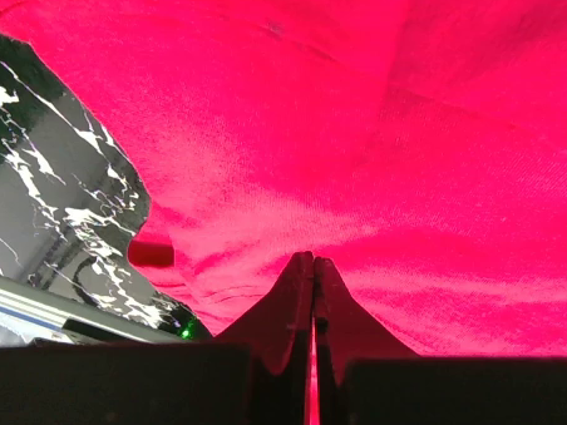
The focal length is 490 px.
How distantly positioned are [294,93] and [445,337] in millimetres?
117

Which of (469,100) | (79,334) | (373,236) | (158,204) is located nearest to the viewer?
(469,100)

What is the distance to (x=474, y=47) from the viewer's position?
0.332ft

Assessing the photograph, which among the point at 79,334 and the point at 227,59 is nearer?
the point at 227,59

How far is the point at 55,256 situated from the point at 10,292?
143 millimetres

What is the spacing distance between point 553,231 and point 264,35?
0.309ft

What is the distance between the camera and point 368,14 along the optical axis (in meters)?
0.105

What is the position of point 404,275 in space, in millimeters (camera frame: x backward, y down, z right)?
(-169, 22, 43)

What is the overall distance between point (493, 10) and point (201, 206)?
12.4 centimetres

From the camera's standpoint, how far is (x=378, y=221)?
0.509 feet

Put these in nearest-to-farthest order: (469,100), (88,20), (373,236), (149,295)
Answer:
1. (469,100)
2. (88,20)
3. (373,236)
4. (149,295)

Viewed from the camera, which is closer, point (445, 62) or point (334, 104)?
point (445, 62)

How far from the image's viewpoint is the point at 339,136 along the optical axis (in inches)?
5.33

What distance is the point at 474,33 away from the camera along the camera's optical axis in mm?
99

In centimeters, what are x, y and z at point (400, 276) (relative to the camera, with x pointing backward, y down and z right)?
(-17.1, 2.3, 4.2)

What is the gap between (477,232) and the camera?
141mm

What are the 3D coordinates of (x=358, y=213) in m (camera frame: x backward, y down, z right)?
(-0.156, 0.000, 0.024)

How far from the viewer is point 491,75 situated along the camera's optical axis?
10.4 cm

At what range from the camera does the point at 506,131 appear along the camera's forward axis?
11.4cm

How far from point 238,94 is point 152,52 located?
0.026m

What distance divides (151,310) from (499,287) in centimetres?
24.7

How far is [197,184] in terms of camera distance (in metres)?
0.176

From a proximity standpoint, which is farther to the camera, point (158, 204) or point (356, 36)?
point (158, 204)
